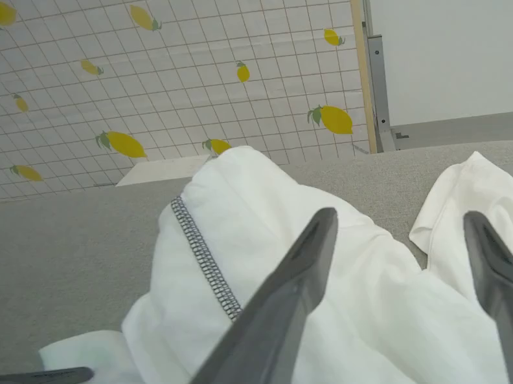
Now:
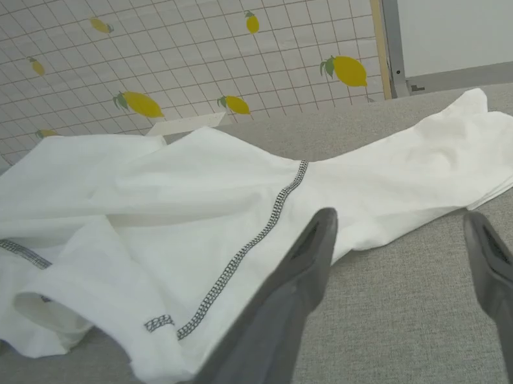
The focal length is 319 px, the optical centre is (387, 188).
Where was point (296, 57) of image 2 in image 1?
[285, 105]
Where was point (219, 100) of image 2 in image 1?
[204, 143]
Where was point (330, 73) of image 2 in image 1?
[317, 121]
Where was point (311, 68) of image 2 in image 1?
[298, 115]
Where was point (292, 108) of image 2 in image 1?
[277, 153]
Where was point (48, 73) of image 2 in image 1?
[32, 110]
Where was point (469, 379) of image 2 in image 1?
out of view
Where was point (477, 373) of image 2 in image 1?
out of view
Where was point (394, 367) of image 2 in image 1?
out of view
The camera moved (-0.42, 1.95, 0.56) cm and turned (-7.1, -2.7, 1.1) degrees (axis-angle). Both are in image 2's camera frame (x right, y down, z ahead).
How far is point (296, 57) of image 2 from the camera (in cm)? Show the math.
Match in image 1: (285, 105)
Lens distortion: small
With the camera's turn undone = (285, 105) rotated by (7.1, 2.7, -1.1) degrees = (296, 65)
Parallax in y = 65 - 57 = 8 px, too small to triangulate
Depth by eye ~ 81.5 cm
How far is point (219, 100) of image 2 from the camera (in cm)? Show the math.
Match in image 1: (204, 143)
Lens distortion: small
With the camera's turn undone = (204, 143) rotated by (7.1, 2.7, -1.1) degrees = (218, 107)
Parallax in y = 107 - 100 = 7 px, too small to triangulate
Depth by eye ~ 88.6 cm
